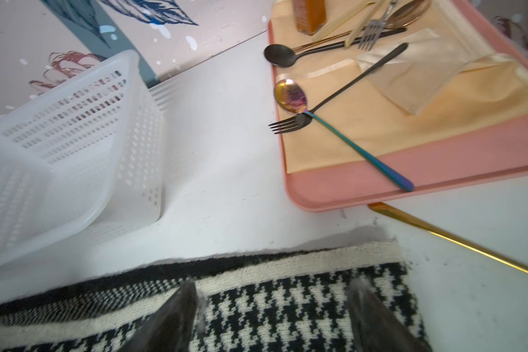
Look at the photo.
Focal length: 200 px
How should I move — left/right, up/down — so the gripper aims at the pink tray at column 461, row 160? right 7.5 in, up 0.5 in
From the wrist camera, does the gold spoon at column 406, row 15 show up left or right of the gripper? right
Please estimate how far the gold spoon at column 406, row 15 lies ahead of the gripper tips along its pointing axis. 11.6 in
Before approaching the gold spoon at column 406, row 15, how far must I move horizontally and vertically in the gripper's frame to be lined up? right 7.8 in, up 6.1 in
